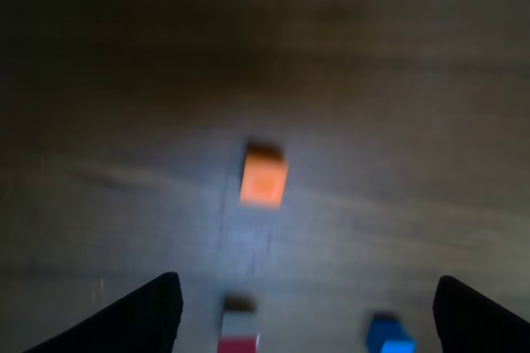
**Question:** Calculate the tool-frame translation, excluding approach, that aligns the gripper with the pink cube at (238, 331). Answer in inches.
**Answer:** The alignment correction needed for the pink cube at (238, 331) in the gripper's frame is 2.0 in to the left and 4.6 in down.

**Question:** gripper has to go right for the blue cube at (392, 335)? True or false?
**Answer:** True.

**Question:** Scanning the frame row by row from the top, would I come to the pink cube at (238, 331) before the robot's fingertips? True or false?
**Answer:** False.

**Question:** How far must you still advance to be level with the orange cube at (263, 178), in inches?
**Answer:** About 3.9 in.

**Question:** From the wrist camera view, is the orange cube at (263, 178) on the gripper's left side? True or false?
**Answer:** True.

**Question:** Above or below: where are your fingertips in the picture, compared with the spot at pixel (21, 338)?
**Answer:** In the picture, the fingertips are above the spot at pixel (21, 338).

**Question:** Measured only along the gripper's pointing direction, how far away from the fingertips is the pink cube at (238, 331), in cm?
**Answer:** Looks like 7.3 cm.

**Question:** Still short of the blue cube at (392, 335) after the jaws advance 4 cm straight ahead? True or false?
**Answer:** True.

